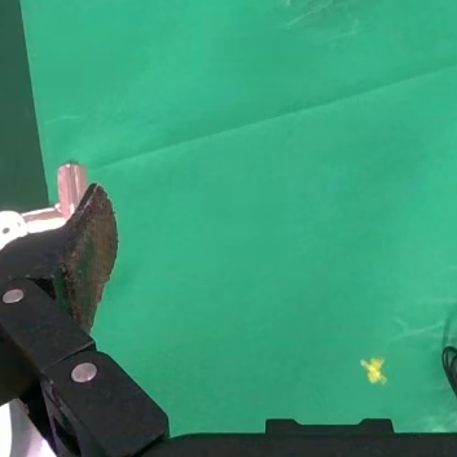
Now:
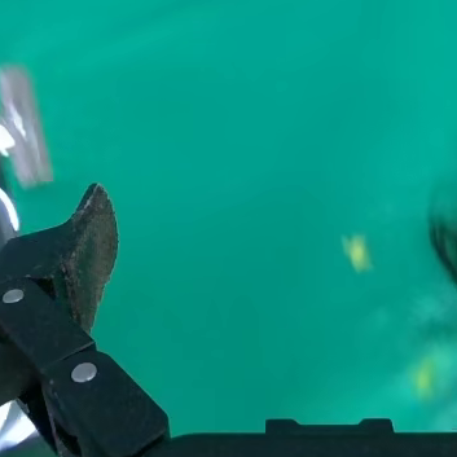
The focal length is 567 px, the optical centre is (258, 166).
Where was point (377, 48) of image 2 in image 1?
[403, 180]
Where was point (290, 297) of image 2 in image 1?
[307, 409]
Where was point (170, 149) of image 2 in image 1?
[208, 256]
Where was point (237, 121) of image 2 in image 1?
[271, 236]
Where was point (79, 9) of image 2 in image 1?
[138, 118]
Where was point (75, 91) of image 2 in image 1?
[127, 193]
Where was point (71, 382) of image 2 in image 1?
on the gripper
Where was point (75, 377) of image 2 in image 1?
on the gripper
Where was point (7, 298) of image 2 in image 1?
on the gripper
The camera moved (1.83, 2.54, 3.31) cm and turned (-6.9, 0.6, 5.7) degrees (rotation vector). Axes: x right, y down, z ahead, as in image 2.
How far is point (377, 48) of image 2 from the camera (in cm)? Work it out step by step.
Match in image 1: (403, 180)
Lens distortion: small
Without the rotation = (403, 180) rotated by (6.9, -0.6, -5.7) degrees = (395, 97)
Shift in y = 97 - 48 = 49 px
Pixels from centre = 97 - 166 = -69 px
Depth = (focal length * move down - pixels from centre * move ahead) / shift = (567 * 2.54 - (-69) * 3.31) / 49 = (1440.18 - (-228.39)) / 49 = 1668.57 / 49 = 34.1 cm
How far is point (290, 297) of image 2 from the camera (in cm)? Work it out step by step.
Match in image 1: (307, 409)
Lens distortion: small
Without the rotation = (307, 409) rotated by (6.9, -0.6, -5.7) degrees = (319, 326)
Shift in x = 319 - 290 = 29 px
Pixels from centre = 319 - 258 = 61 px
Depth = (focal length * move right - pixels from centre * move ahead) / shift = (567 * 1.83 - 61 * 3.31) / 29 = (1037.61 - 201.91) / 29 = 835.7 / 29 = 28.8 cm
